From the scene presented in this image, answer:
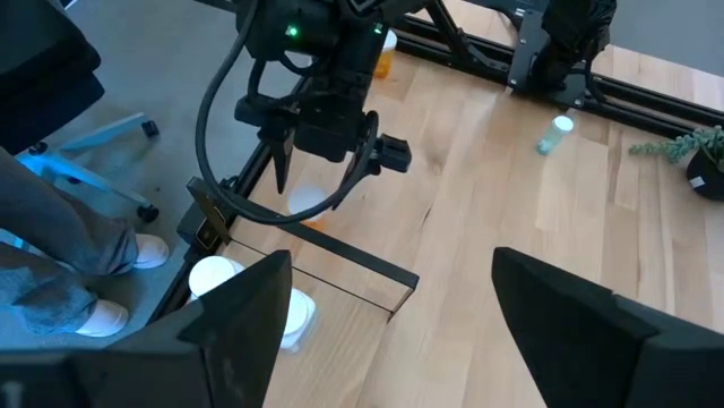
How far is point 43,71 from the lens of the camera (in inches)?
34.34

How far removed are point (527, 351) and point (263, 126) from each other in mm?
325

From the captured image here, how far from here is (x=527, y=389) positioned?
41.1 cm

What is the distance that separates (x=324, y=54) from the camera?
31.9 cm

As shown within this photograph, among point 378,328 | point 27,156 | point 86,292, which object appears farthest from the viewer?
point 27,156

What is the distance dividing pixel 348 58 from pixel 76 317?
1.12 m

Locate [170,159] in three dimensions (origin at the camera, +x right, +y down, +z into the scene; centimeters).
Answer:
(-74.9, -16.9, 144.7)

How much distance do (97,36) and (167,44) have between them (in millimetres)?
341

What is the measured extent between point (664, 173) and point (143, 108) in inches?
68.76

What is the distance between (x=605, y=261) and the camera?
489 millimetres

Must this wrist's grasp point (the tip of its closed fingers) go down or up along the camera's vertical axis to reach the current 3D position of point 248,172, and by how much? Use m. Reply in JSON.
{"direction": "up", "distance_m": 0.059}

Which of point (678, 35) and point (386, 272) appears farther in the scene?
point (678, 35)

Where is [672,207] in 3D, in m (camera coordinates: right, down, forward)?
(0.461, 0.009, 0.535)

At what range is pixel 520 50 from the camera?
636mm

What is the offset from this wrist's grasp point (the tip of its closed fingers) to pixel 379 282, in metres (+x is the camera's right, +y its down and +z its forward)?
(0.014, 0.081, 0.347)

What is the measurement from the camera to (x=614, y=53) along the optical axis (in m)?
0.68

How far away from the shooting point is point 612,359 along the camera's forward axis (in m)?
0.06

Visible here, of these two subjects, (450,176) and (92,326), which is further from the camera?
(92,326)

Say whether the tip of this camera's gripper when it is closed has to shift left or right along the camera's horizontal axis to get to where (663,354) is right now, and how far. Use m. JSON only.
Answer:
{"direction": "right", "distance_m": 0.034}

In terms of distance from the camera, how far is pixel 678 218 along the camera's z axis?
0.53 metres

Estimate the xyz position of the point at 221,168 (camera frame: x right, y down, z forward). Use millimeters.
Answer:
(-543, -132, 1439)

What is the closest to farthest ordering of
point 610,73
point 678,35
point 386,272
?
1. point 386,272
2. point 610,73
3. point 678,35

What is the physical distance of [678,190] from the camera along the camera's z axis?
0.55 m

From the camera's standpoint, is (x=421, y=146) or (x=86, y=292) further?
(x=86, y=292)

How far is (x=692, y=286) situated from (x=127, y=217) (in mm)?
1531

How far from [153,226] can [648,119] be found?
1.43m

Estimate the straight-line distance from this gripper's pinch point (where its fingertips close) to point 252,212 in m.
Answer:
0.21
